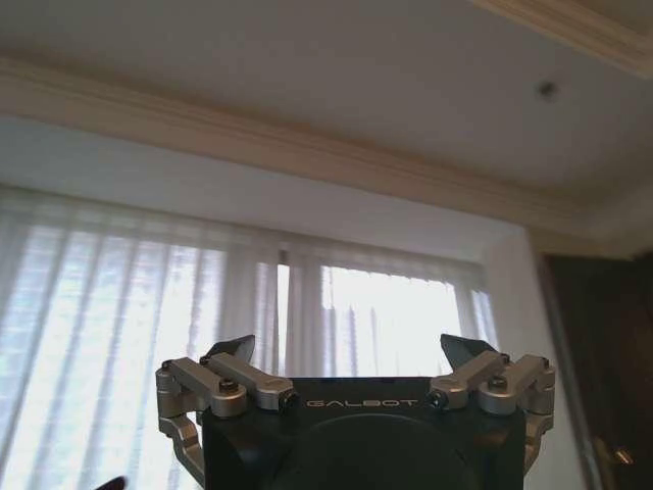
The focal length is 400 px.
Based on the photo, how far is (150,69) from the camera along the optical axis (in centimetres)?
147.9

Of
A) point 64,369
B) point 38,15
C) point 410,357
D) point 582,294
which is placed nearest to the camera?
point 38,15

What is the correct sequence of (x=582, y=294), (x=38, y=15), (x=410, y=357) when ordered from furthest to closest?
(x=410, y=357) > (x=582, y=294) > (x=38, y=15)

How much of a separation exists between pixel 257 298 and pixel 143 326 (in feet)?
1.784

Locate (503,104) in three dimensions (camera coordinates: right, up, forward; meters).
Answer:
(0.725, 0.597, 1.645)

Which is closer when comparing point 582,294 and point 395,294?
point 582,294

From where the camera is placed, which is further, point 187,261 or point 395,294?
point 395,294

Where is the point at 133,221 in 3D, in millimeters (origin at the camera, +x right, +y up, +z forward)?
(-970, 143, 2003)

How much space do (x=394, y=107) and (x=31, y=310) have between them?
175.5 cm

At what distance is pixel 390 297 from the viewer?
2399mm

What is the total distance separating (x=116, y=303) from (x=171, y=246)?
37.2 cm

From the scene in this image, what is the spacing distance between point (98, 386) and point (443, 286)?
196.1 centimetres

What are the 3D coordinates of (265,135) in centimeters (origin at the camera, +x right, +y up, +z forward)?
(-26.2, 48.8, 171.2)

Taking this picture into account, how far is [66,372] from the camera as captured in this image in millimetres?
1669

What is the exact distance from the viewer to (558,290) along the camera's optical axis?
6.477 feet

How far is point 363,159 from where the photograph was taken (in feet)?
6.118

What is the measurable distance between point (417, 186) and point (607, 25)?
905 mm

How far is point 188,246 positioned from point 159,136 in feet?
2.172

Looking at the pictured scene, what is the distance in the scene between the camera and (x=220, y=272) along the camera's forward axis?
6.737 ft

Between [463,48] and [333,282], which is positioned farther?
[333,282]

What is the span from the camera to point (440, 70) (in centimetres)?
148.1

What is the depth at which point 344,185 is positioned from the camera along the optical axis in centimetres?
179.4

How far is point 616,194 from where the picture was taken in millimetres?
2235
